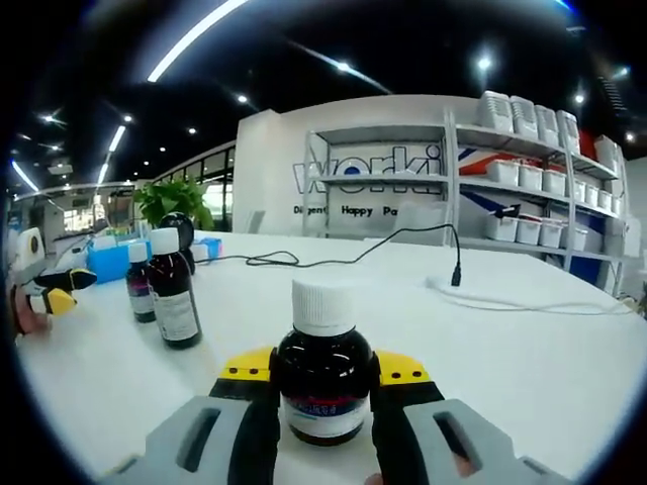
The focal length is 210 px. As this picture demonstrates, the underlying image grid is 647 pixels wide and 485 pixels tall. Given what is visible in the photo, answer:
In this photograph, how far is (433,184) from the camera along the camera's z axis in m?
2.157

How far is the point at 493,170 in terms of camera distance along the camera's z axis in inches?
60.35

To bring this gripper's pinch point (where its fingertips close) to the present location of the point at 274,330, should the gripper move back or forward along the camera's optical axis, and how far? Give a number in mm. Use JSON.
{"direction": "forward", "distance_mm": 90}

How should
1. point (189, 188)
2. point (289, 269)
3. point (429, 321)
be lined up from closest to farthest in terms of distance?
point (429, 321)
point (289, 269)
point (189, 188)

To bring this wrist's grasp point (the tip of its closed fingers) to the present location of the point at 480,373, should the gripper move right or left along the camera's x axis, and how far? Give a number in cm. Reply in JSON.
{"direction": "right", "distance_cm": 11.8}

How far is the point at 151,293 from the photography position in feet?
0.465

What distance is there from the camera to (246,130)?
9.609 feet

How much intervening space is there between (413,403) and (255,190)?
3.277m

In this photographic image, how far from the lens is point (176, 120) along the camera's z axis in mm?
2685

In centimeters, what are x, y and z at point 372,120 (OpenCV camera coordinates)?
(51.8, -165.8, 236.5)

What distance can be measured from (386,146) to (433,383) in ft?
8.883

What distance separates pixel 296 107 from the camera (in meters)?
2.689

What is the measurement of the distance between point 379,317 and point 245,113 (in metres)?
4.023

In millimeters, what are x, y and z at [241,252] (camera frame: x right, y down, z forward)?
(-302, 8, 667)

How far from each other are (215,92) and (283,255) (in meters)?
3.278

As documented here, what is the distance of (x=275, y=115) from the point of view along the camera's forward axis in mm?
2807

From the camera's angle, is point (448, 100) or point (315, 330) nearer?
point (315, 330)

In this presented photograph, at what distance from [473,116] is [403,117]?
918mm

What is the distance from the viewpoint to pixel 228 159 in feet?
13.170

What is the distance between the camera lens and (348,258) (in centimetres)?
59.7

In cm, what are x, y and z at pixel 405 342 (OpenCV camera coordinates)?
(7.6, 9.5, 19.6)

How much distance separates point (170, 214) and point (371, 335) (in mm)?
433

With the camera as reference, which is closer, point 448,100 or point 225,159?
point 448,100

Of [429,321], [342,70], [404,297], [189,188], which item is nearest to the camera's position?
[429,321]

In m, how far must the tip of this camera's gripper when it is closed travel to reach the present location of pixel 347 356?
0.050

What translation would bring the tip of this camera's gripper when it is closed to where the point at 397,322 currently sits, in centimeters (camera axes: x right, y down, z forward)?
(6.7, 3.2, 11.0)

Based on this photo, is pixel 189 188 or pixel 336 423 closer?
pixel 336 423
